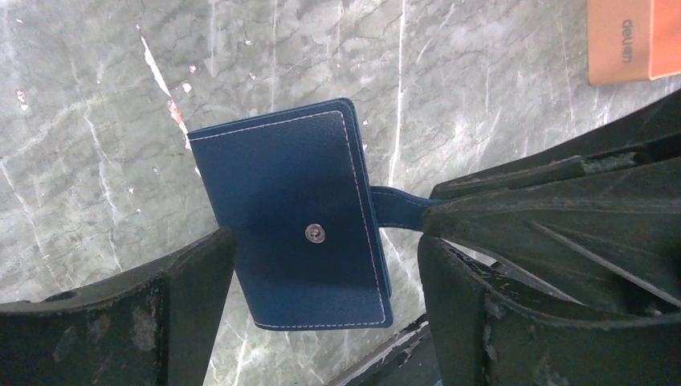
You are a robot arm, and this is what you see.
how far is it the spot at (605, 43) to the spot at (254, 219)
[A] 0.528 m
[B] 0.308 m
B
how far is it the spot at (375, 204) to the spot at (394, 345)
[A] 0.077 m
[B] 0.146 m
B
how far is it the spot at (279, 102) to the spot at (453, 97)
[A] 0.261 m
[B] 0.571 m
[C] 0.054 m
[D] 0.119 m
D
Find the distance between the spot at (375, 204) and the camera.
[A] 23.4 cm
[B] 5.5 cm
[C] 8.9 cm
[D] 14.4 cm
D
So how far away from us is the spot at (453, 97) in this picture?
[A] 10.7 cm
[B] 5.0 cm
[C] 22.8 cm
C
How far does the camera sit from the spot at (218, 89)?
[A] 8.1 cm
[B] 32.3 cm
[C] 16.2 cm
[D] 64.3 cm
C
